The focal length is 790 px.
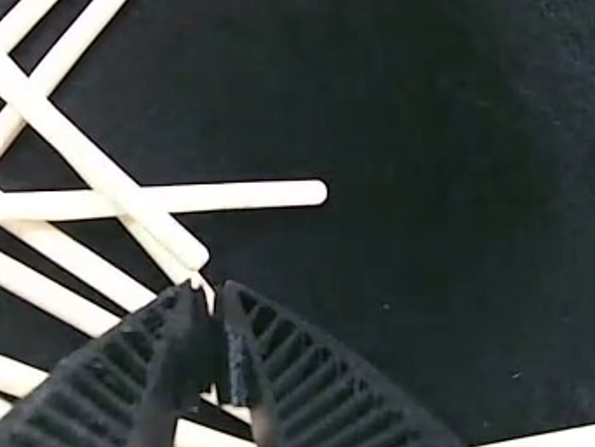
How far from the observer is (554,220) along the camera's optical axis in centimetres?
20.8

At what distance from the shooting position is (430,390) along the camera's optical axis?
7.20 inches

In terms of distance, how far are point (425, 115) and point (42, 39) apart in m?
0.097

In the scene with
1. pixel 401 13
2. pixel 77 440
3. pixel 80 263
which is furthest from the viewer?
pixel 401 13

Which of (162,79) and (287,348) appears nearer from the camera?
(287,348)

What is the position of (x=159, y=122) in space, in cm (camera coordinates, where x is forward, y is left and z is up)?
(18.3, 3.2, 2.4)

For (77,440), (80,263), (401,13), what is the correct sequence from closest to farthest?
(77,440), (80,263), (401,13)

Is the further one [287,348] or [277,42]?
[277,42]

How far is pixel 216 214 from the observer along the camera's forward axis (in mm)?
180

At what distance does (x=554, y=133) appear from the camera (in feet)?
0.711

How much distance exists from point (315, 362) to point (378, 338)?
69mm

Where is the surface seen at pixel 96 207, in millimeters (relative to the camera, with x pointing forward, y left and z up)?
(166, 43, 3)

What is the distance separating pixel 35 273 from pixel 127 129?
4.0cm

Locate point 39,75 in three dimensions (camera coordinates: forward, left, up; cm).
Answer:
(17.5, 5.8, 3.3)

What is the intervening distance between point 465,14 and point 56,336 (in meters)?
0.139

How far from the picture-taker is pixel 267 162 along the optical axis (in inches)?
7.41

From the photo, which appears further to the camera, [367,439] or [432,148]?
[432,148]

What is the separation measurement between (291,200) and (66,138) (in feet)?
0.173

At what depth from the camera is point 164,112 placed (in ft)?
0.604

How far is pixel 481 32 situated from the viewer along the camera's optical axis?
220 millimetres

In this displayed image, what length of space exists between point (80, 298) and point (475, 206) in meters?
0.100

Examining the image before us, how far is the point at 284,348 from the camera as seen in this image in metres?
0.119

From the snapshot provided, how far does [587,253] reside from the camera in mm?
208
